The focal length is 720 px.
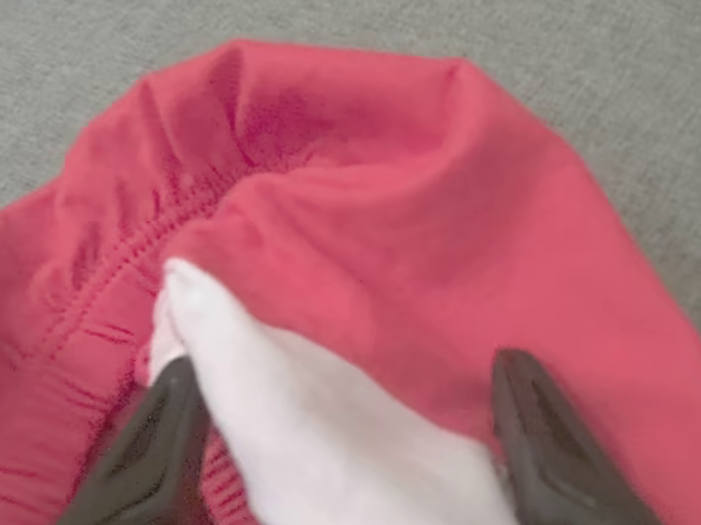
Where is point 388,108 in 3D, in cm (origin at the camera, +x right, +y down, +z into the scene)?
(0.6, -2.4, 11.4)

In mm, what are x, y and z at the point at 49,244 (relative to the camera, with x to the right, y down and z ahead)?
(-55, -3, 131)

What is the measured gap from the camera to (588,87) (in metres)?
0.17

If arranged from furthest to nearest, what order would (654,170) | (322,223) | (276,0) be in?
(276,0) → (654,170) → (322,223)

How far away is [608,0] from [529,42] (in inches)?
0.96

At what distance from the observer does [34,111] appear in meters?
0.19

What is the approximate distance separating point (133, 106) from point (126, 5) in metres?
0.10

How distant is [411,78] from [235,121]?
1.28 inches

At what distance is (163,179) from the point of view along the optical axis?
0.427 ft

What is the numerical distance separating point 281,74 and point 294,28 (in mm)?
78

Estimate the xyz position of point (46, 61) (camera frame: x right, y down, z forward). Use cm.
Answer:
(-8.4, -5.6, 20.3)

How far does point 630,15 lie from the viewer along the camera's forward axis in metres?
0.18

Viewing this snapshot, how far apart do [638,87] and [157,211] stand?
10.8 cm

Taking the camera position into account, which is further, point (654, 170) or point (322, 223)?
point (654, 170)

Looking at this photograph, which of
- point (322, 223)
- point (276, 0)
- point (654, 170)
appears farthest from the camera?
point (276, 0)

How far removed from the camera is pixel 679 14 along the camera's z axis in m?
0.18

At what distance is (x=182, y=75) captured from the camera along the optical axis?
0.13 metres

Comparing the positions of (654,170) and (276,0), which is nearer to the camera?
(654,170)

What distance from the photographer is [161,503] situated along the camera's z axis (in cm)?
7.6

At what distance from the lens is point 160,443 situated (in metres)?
0.08

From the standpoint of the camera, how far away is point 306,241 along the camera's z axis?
11.2 cm

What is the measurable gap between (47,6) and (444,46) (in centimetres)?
12.5
